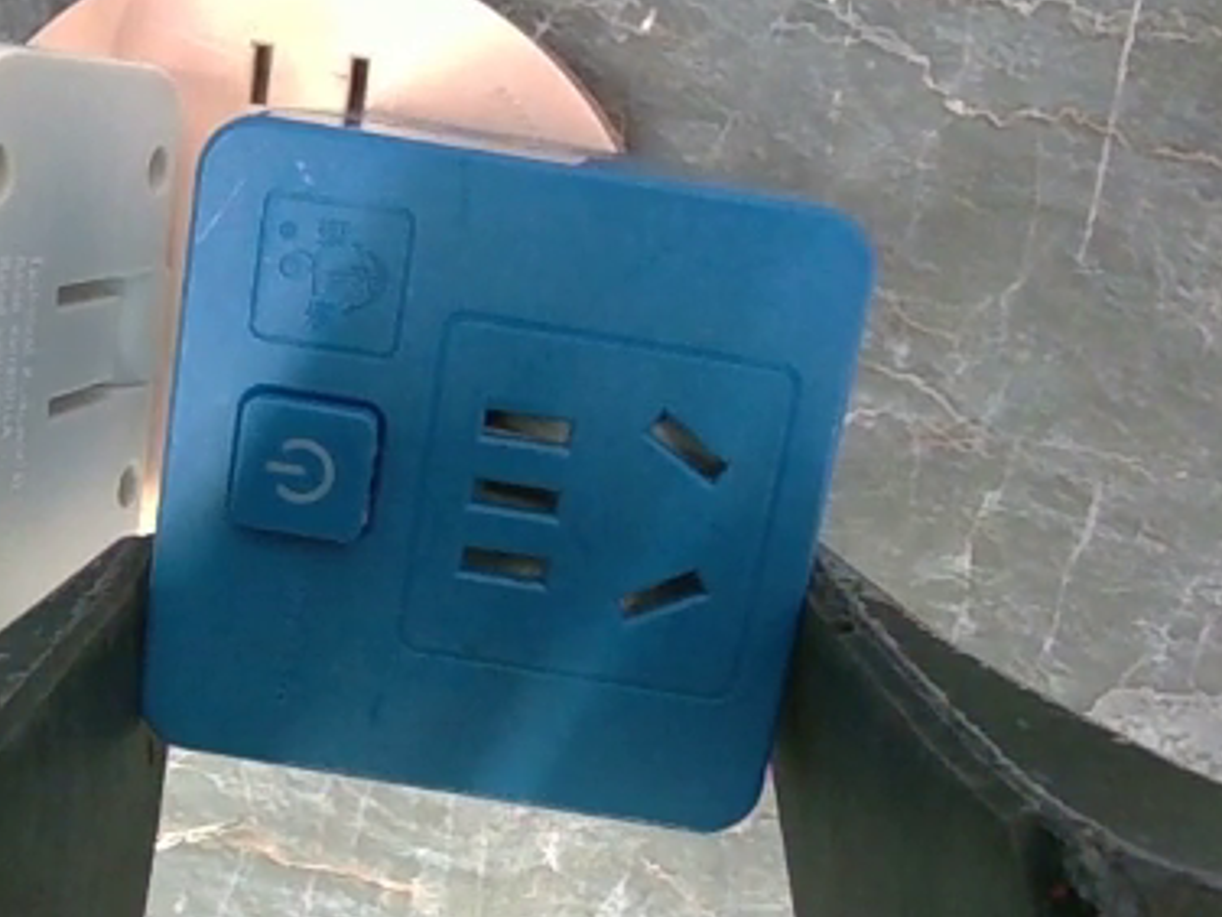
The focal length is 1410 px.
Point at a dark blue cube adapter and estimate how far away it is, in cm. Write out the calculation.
Pixel: (518, 352)
Opposite edges: (172, 416), (816, 522)
Size in pixels = √((816 − 172)² + (522 − 416)²) = 653 px
Real size ≈ 5.8 cm
Distance from the camera = focal length × real size ÷ size in pixels = 1410 × 5.8 ÷ 653 = 12.5 cm
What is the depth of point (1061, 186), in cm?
20.0
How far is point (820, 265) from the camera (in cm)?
12.0
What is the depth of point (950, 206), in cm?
20.2
